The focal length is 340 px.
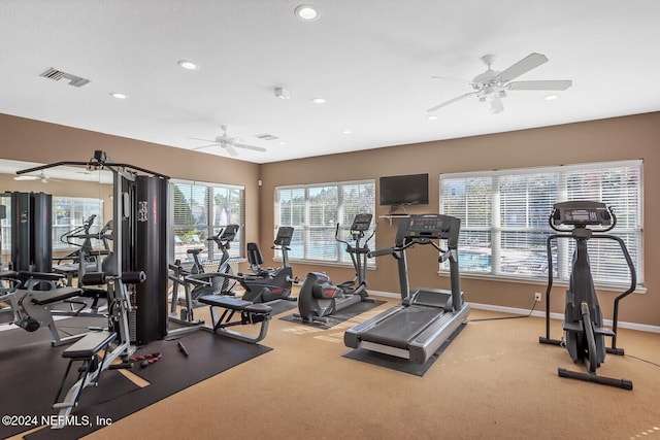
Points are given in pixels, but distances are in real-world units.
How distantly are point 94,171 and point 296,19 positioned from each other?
181 inches

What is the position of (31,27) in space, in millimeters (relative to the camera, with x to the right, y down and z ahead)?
(-2083, -1346, 2400)

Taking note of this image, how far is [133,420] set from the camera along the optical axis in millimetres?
2334

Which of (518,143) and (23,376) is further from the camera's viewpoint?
(518,143)

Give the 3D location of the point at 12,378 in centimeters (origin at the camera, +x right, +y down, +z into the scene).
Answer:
(-271, 136, 294)

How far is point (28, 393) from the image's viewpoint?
270 cm

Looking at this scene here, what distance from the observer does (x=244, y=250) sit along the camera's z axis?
762 centimetres

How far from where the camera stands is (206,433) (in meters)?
2.21

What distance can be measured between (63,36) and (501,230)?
5.57 metres

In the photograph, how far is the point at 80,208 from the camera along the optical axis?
211 inches

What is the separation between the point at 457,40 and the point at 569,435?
9.25 feet

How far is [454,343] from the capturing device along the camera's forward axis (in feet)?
12.6

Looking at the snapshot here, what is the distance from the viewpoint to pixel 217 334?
13.4 feet

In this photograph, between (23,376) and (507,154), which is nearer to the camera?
(23,376)

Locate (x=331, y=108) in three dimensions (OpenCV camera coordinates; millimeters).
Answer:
(19, -1358, 4195)

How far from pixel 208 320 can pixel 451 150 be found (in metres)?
4.56

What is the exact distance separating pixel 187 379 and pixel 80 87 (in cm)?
307

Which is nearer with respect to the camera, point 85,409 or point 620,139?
point 85,409

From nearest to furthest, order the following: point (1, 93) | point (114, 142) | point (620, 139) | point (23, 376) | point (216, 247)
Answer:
point (23, 376)
point (1, 93)
point (620, 139)
point (114, 142)
point (216, 247)

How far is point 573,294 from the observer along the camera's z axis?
3.36m

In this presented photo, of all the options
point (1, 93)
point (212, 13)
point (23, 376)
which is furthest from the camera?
point (1, 93)

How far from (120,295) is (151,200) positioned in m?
1.22

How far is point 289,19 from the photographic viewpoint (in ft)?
7.59
